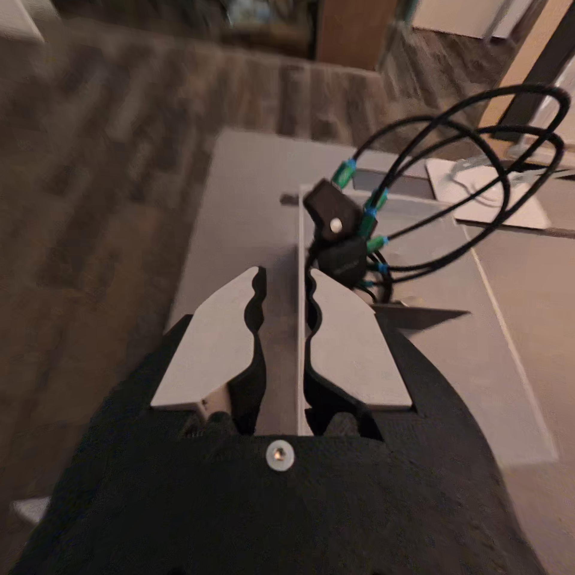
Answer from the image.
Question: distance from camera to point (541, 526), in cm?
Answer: 25.7 cm.

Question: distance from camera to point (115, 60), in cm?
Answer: 184.5 cm.

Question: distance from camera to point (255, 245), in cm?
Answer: 37.7 cm.

